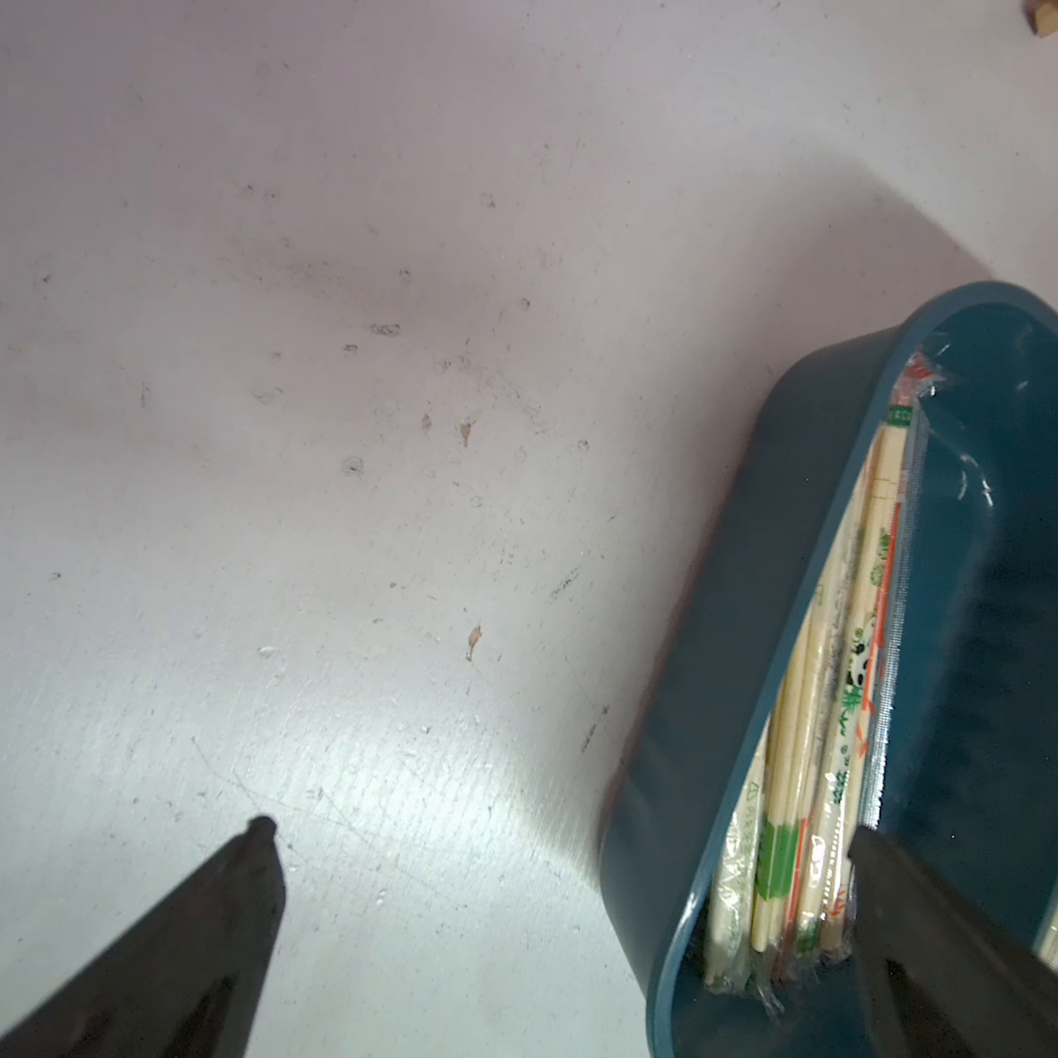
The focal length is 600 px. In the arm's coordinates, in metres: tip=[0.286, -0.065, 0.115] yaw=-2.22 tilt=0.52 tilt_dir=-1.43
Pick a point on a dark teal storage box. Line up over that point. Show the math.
Dark teal storage box: at (1042, 551)
Going straight down, the gripper lands at: (435, 666)
Error right in the image ≈ 0.252 m
Error up in the image ≈ 0.024 m
Image right, in the arm's axes = (cos(yaw), sin(yaw)) = (cos(-2.22), sin(-2.22)) = (-0.605, -0.797)
Image up, in the arm's axes = (-sin(yaw), cos(yaw)) = (0.797, -0.605)
Move = error right × image right + error up × image up = 0.252 × (-0.605, -0.797) + 0.024 × (0.797, -0.605) = (-0.133, -0.215) m
Target = tip + move = (0.286, -0.065) + (-0.133, -0.215) = (0.153, -0.280) m
Length of the move = √((-0.133)² + (-0.215)²) = 0.253 m
Lined up to begin with (within 0.02 m)? 0.253 ≥ 0.02, so no
